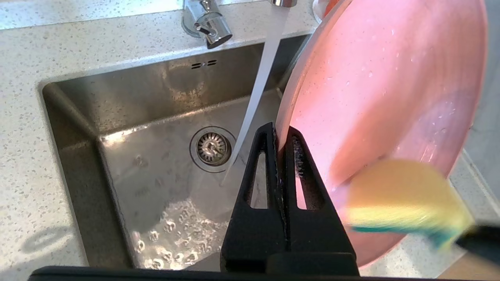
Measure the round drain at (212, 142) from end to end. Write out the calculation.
Physical size ≈ 11.7 cm
Edges: (204, 170), (217, 127)
Size in the image = √((217 − 204)² + (170 − 127)²) = 45 px
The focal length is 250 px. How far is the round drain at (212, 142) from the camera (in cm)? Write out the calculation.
Distance = focal length × physical size ÷ size in the image = 250 × 11.7 ÷ 45 = 65.0 cm
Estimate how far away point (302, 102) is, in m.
0.142
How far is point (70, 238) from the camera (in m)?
0.300
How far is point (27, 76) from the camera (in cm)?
35.7
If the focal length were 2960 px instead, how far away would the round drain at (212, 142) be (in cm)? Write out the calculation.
Distance = focal length × physical size ÷ size in the image = 2960 × 11.7 ÷ 45 = 769.6 cm
